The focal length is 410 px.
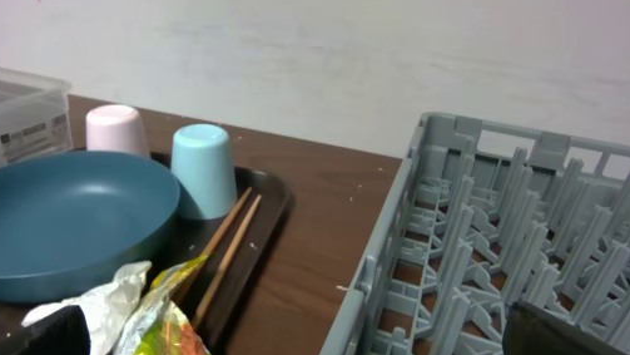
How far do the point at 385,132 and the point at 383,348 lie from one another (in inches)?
15.12

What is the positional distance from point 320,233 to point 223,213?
0.106 m

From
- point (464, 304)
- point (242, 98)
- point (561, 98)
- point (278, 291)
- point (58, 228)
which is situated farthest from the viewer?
point (242, 98)

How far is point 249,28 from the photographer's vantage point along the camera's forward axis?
0.609 meters

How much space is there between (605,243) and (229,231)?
0.397 meters

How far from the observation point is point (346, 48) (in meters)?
0.581

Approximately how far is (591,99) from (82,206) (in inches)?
24.17

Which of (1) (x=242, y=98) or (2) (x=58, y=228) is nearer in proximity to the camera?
(2) (x=58, y=228)

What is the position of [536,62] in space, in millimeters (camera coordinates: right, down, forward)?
(277, -144, 522)

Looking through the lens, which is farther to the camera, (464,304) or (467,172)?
(467,172)

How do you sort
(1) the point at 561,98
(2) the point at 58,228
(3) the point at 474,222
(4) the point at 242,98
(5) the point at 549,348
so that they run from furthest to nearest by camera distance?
1. (4) the point at 242,98
2. (1) the point at 561,98
3. (3) the point at 474,222
4. (2) the point at 58,228
5. (5) the point at 549,348

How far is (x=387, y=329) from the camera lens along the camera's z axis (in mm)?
311

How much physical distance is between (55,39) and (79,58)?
55 millimetres

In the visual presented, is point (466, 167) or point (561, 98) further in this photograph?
point (561, 98)

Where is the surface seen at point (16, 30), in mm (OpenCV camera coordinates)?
(-556, -273, 737)

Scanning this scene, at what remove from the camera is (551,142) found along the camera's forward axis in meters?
0.473

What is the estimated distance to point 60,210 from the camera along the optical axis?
1.329 feet

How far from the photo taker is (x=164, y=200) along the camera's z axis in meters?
0.390

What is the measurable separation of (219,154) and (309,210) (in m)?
0.125

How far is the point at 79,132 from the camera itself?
604mm

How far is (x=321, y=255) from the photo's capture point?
15.62 inches

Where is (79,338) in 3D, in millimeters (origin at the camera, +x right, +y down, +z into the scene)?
(-51, 35, 84)

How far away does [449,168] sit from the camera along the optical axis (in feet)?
1.657
